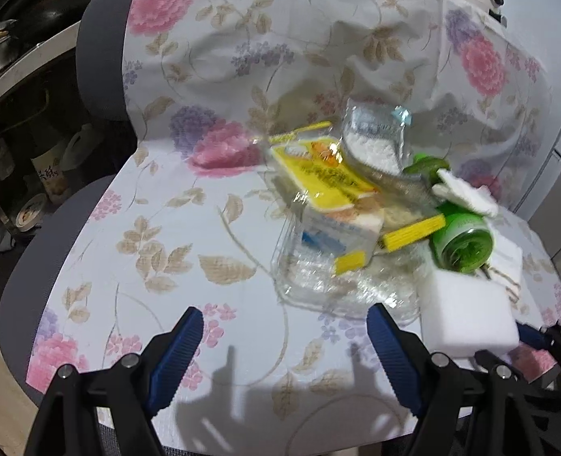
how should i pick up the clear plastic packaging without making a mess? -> lift it gently with a light grip, keeping it level so anything inside doesn't spill out.
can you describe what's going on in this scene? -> a round table with a flowery covering has a pile of clear plastic packaging on it, with bits of yellow, white and green among it. two black gripper fingers reach in from the bottom, and another dark mechanical gripper is at the right by a white object. there's a dark, cluttered area off to the left.
how far is the floral cloth seen at (143, 224) from pixel (211, 59) in real life
A rough figure will do. Don't use digits. -> twenty-two centimetres
So how far away from us is pixel (211, 59) in this picture? A rough figure will do. Don't use digits. -> twenty-six centimetres
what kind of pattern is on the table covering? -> pink and purple flowers with beige leaves
